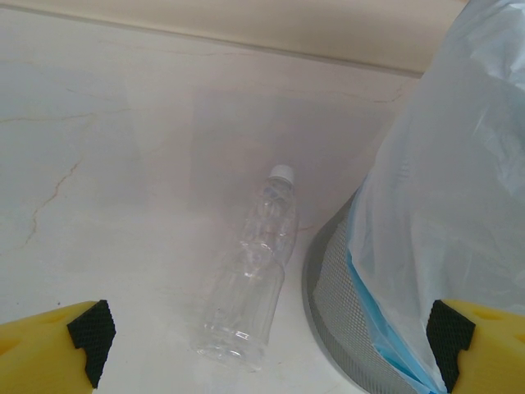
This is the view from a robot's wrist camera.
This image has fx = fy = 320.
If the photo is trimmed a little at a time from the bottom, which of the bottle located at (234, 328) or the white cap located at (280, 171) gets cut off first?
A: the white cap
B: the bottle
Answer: B
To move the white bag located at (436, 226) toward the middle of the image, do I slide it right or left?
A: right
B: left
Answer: B
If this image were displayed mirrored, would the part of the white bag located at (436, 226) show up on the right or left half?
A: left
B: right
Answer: A
